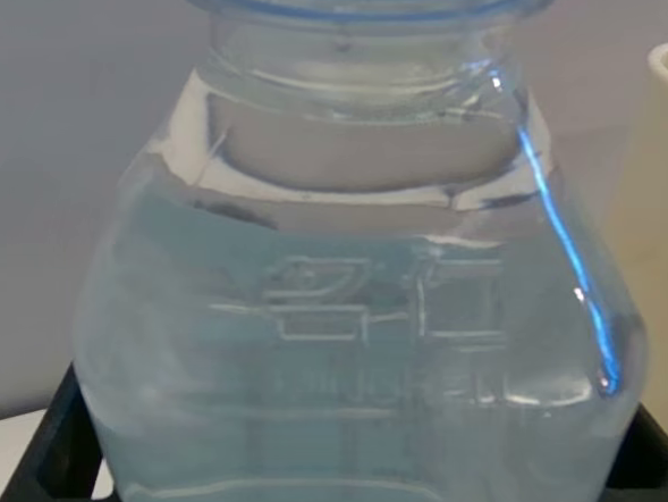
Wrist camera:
Question: From where this photo was taken, how far away is the spot at x=633, y=279?
Answer: 0.158m

Question: Is the separation between the spot at x=658, y=100 and the camera under 0.09m? Return a boolean.
Answer: false

Question: Distance from the spot at x=633, y=279 to the spot at x=66, y=145?
Answer: 0.138m

Question: What is the distance between the camera and the spot at x=667, y=287?
Answer: 0.148m

Question: Find the distance between the spot at x=66, y=145 and the camera.
Answer: 0.185m

Question: How far is the spot at x=549, y=6 from me, looking through this camera?
Answer: 0.215m

Question: The spot at x=549, y=6 and the spot at x=191, y=38: distance?
Answer: 0.102m

Question: Estimate the distance from the camera to the spot at x=125, y=162.
Answer: 0.194m

